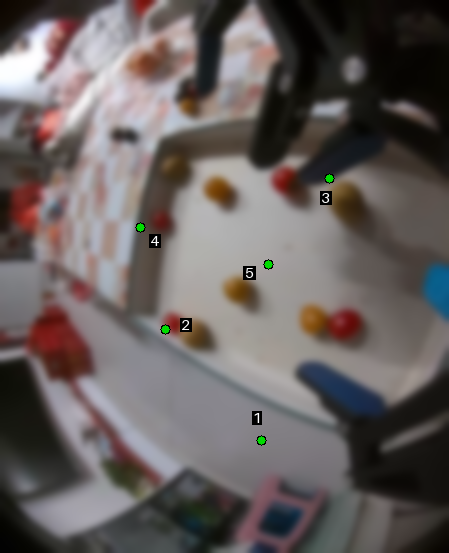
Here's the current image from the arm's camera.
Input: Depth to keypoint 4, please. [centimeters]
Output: 20.9
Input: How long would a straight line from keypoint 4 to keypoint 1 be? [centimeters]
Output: 107.1
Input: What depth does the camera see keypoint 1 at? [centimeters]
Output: 80.1
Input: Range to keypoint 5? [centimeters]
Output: 16.8
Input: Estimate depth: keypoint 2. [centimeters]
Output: 21.4
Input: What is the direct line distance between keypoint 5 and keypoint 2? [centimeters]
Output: 13.0
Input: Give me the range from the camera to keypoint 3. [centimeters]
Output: 9.2
